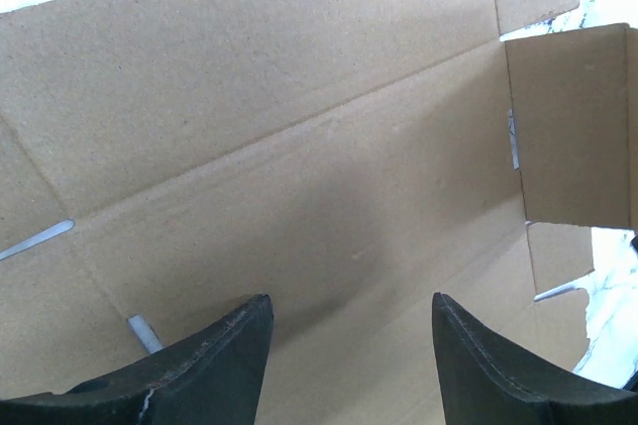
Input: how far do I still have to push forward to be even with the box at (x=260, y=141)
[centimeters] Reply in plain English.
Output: In the pointing direction, the distance still to close between the jaws and the box at (x=260, y=141) is 3.5 centimeters.
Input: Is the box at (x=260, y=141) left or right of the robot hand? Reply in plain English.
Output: In the photo, the box at (x=260, y=141) is found to the left of the gripper.
